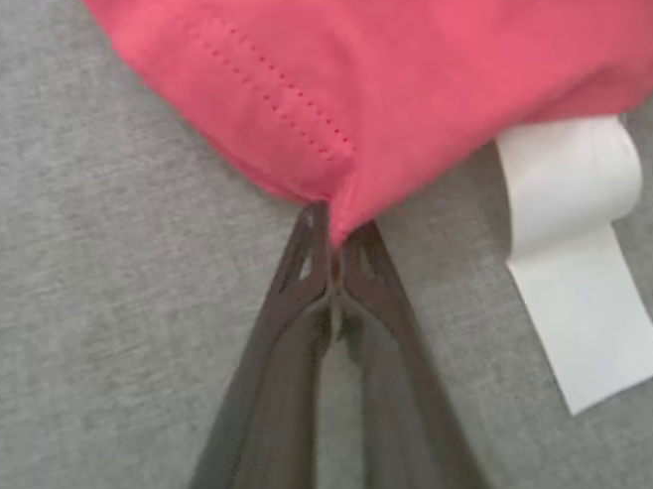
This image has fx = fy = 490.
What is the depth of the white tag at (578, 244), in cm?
10.4
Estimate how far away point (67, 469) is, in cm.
9.1
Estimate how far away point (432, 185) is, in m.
0.107
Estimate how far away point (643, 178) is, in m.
0.111
